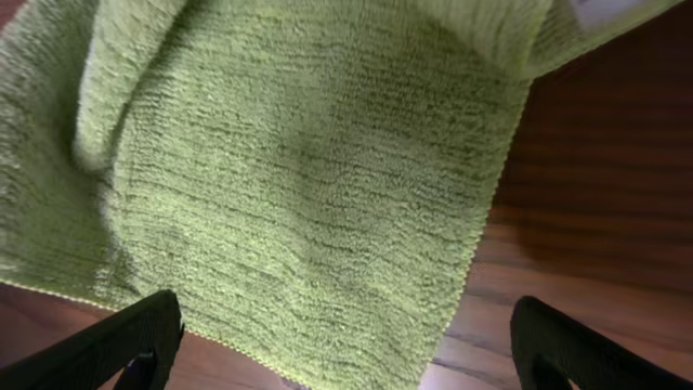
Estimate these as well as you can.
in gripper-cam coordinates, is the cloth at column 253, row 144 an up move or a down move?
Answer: Going by the hand-eye camera, the hand must shift toward the cloth up.
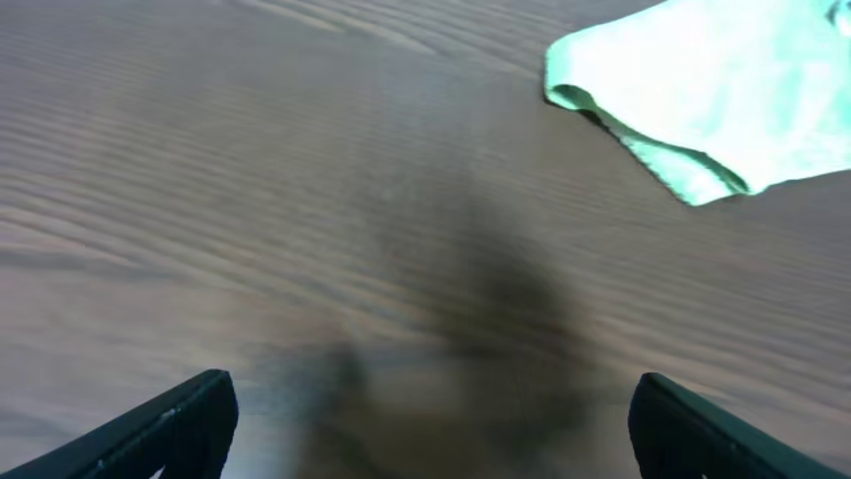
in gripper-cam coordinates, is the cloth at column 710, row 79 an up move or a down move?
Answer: Going by the hand-eye camera, the hand must shift toward the cloth at column 710, row 79 up.
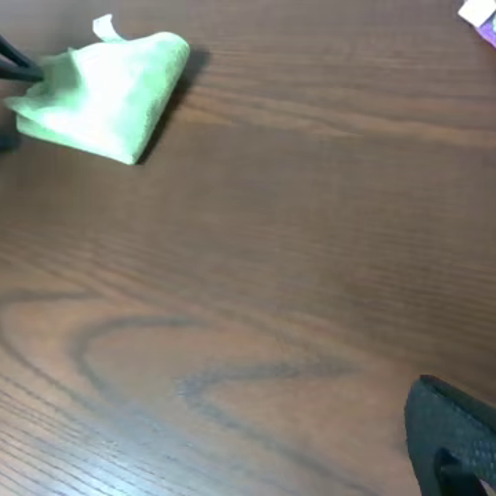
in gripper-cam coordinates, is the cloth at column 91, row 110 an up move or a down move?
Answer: Going by the hand-eye camera, the hand must shift toward the cloth at column 91, row 110 up.
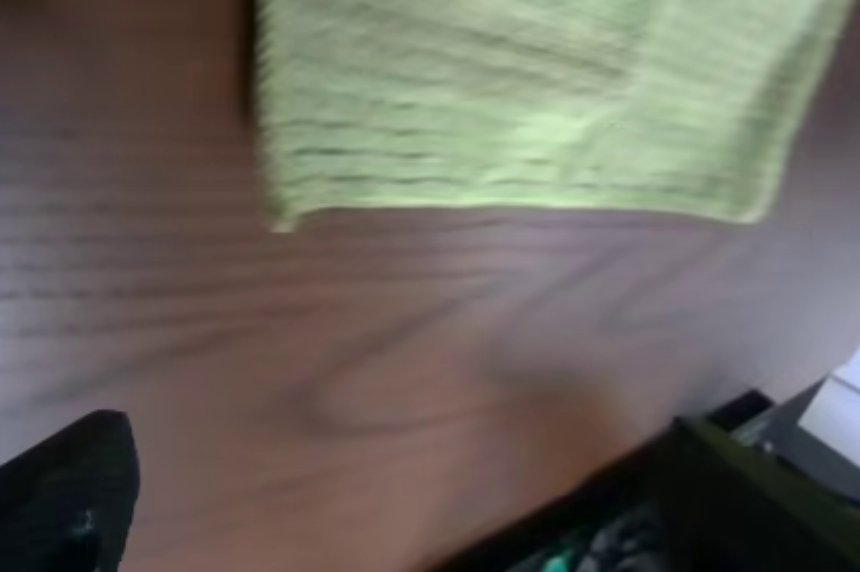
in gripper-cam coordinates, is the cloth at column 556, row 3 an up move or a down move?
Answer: Going by the hand-eye camera, the hand must shift toward the cloth at column 556, row 3 up.
